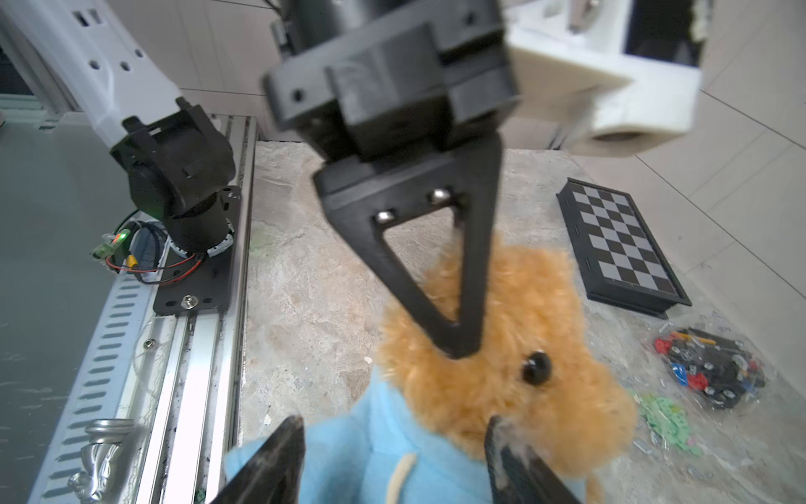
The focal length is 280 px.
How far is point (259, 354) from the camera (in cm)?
30.2
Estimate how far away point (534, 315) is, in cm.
11.5
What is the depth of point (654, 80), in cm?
9.8
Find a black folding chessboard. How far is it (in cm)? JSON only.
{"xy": [628, 275], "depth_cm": 41.5}
